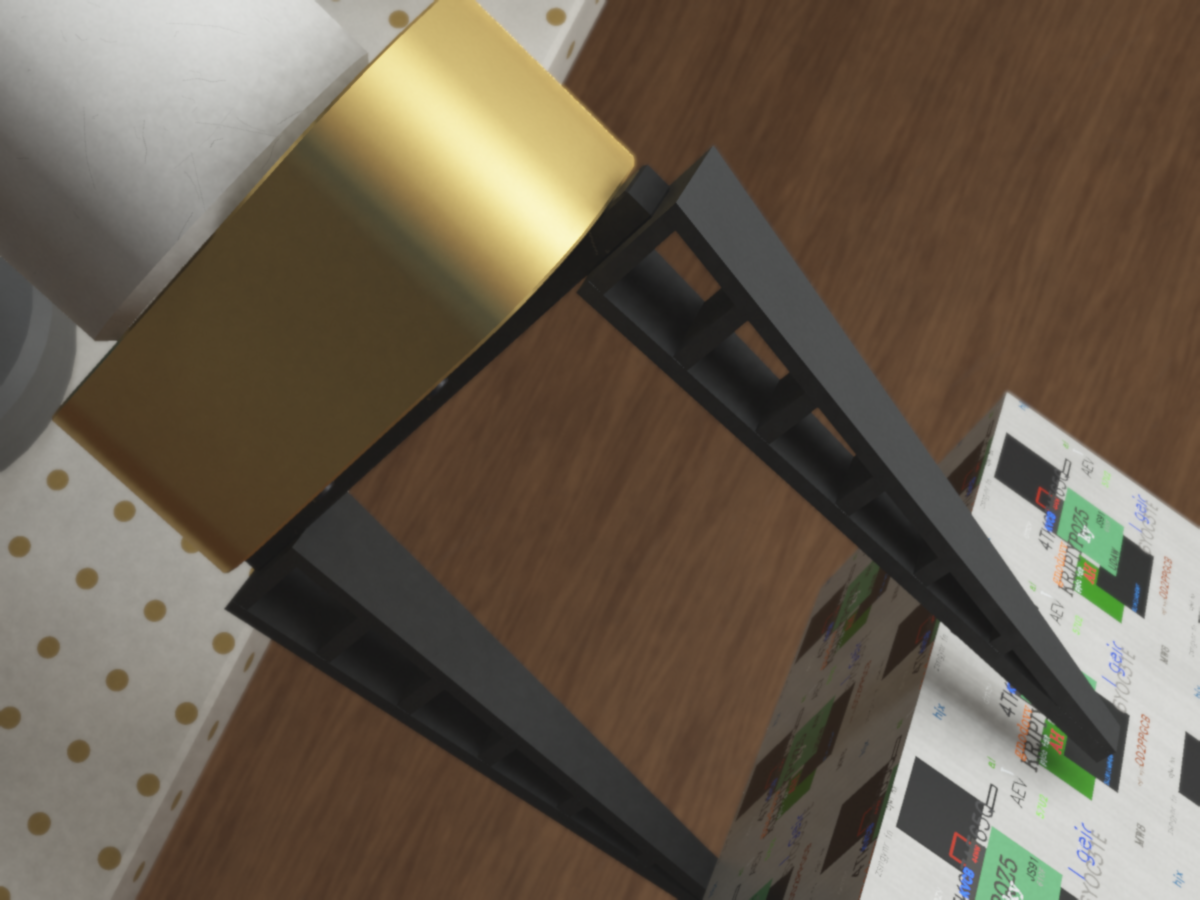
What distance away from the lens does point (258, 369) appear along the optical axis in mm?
321

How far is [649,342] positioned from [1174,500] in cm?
124.8

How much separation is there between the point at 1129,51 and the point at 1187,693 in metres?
1.308

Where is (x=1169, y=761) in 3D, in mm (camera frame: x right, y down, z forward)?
(106, 58, 367)

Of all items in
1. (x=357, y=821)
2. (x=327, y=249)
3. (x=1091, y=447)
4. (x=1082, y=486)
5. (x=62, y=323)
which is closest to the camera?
(x=327, y=249)

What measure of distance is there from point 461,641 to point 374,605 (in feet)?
0.066

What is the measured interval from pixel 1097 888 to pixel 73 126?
8.23 inches

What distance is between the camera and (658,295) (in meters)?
0.324

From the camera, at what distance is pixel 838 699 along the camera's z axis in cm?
38.9

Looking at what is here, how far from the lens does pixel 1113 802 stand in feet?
1.148

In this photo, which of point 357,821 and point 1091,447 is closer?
point 357,821

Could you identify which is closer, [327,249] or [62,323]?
[327,249]

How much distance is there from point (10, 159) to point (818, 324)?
131 mm

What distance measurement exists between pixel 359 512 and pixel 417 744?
1065 millimetres

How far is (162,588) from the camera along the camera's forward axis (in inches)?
20.50

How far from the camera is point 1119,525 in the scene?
41.2 centimetres

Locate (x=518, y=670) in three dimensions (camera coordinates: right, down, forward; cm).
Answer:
(-1.6, 4.3, 38.7)

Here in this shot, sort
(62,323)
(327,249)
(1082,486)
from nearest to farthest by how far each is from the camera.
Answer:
(327,249), (1082,486), (62,323)

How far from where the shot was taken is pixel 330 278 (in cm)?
30.7

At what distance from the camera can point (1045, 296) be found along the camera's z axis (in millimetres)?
1534

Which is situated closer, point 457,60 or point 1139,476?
point 457,60

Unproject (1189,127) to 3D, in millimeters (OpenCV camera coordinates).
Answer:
(475, -260, 1579)

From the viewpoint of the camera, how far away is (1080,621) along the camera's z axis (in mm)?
382
